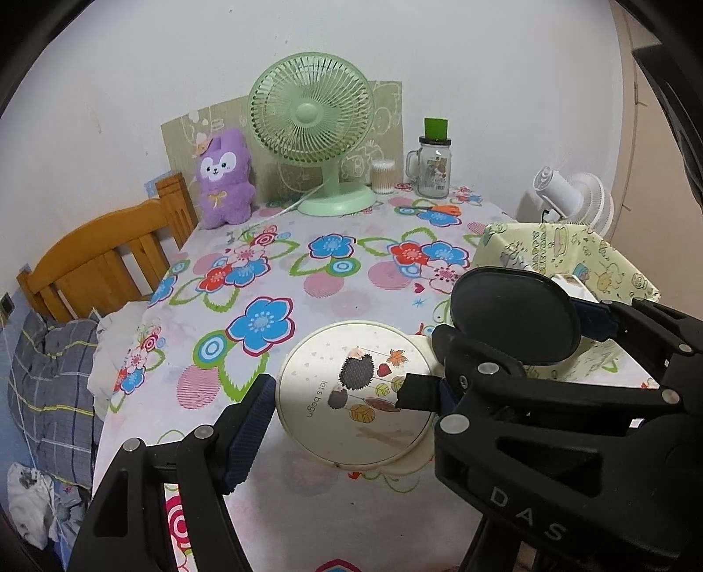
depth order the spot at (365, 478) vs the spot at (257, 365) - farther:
The spot at (257, 365).
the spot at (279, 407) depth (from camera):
0.112 m.
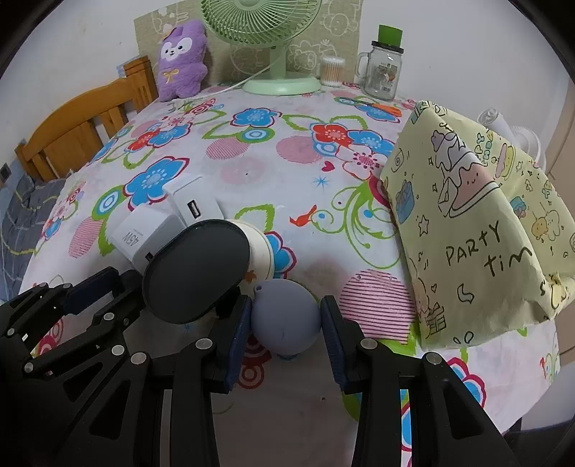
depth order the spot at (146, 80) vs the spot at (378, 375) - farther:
The spot at (146, 80).
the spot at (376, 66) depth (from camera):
0.325 m.
